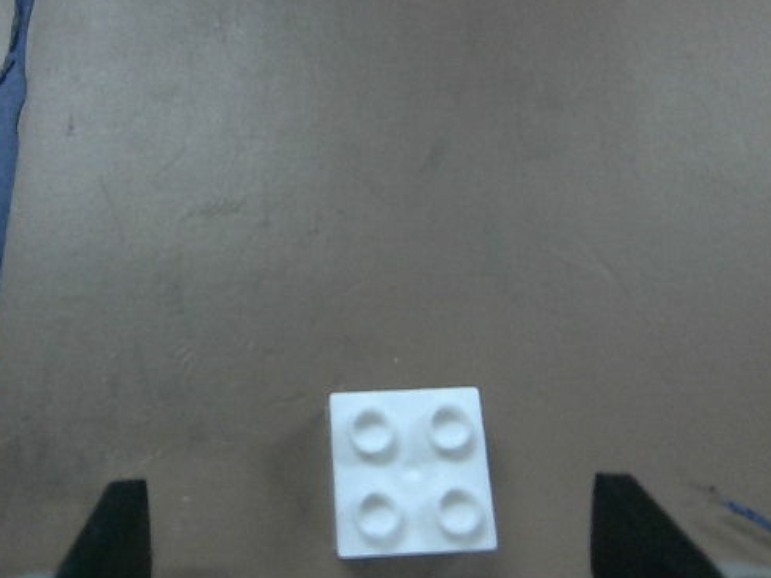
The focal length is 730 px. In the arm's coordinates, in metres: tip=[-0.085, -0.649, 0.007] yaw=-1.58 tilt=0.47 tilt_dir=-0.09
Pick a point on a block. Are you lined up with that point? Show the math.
Block: pixel (412, 482)
Spot straight below the gripper: (367, 500)
Error right in the picture ≈ 0.008 m
Error up in the picture ≈ 0.003 m
Picture right, in the arm's axes = (cos(yaw), sin(yaw)) = (cos(-1.58), sin(-1.58)) = (-0.009, -1.000)
Picture up, in the arm's axes = (-sin(yaw), cos(yaw)) = (1.000, -0.009)
Move = error right × picture right + error up × picture up = 0.008 × (-0.009, -1.000) + 0.003 × (1.000, -0.009) = (0.003, -0.008) m
Target = tip + move = (-0.085, -0.649) + (0.003, -0.008) = (-0.082, -0.657) m
Length of the move = √(0.003² + (-0.008)²) = 0.009 m
Lined up (within 0.02 m)? 0.009 < 0.02, so yes
